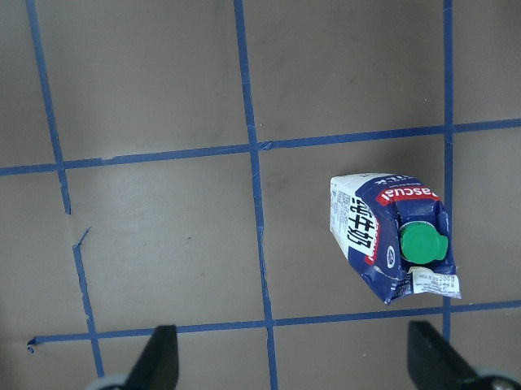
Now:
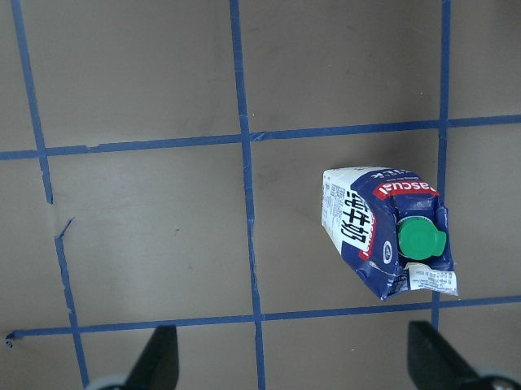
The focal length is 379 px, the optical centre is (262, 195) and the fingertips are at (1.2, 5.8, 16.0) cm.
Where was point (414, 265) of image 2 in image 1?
[418, 269]
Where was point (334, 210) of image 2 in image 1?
[341, 216]
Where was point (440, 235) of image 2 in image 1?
[442, 239]
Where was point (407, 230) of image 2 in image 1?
[409, 235]
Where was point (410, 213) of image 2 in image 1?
[412, 218]
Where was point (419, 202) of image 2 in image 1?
[421, 208]
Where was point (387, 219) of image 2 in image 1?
[389, 225]
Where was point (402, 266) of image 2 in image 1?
[405, 270]
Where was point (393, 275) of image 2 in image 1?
[396, 279]
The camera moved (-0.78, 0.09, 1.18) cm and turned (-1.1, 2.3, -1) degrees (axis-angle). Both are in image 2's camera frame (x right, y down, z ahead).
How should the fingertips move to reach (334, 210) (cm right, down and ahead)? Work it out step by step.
Match in image 1: (341, 216)
Lens distortion: small
Without the rotation = (341, 216) rotated by (1.1, -2.3, 1) degrees = (325, 210)
Shift in x = 325 − 334 = -9 px, too small to triangulate
Depth by eye ≈ 40.0 cm
Right of the camera = (x − centre x) × depth ÷ focal length = (334 − 262) × 40.0 ÷ 379 = 7.6 cm
Down from the camera = (y − centre y) × depth ÷ focal length = (210 − 195) × 40.0 ÷ 379 = 1.6 cm
From the fingertips = (right, down, depth) − fingertips = (7.6, 1.6, 40.0) − (1.2, 5.8, 16.0) = (6.4, -4.2, 24.0) cm
Between the fingers? no
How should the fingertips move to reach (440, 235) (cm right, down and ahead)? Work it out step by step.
Match in image 1: (442, 239)
Lens distortion: small
Without the rotation = (442, 239) rotated by (1.1, -2.3, 1) degrees = (423, 234)
Shift in x = 423 − 440 = -17 px
Pixels from centre = 423 − 262 = 161 px
Depth = (focal length × move right − pixels from centre × move ahead) ÷ shift = (379 × (-0.78) − 161 × 1.18) ÷ (-17) = (-295.62 − 189.98) ÷ (-17) = -485.6 ÷ (-17) = 28.6 cm
Right of the camera = (x − centre x) × depth ÷ focal length = (440 − 262) × 28.6 ÷ 379 = 13.4 cm
Down from the camera = (y − centre y) × depth ÷ focal length = (235 − 195) × 28.6 ÷ 379 = 3.0 cm
From the fingertips = (right, down, depth) − fingertips = (13.4, 3.0, 28.6) − (1.2, 5.8, 16.0) = (12.2, -2.8, 12.6) cm
Between the fingers? no
